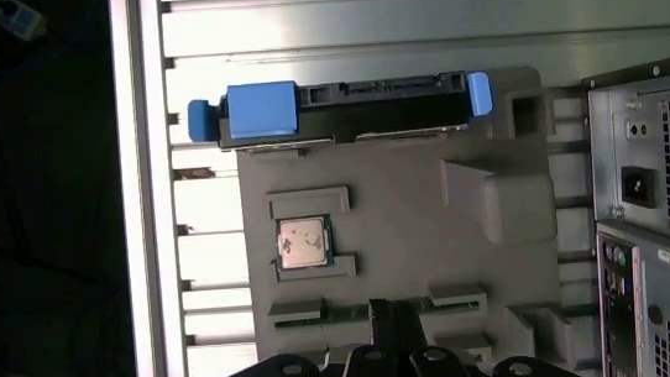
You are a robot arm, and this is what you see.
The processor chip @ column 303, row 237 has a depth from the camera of 0.333m.
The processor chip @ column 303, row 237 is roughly 0.034m across.
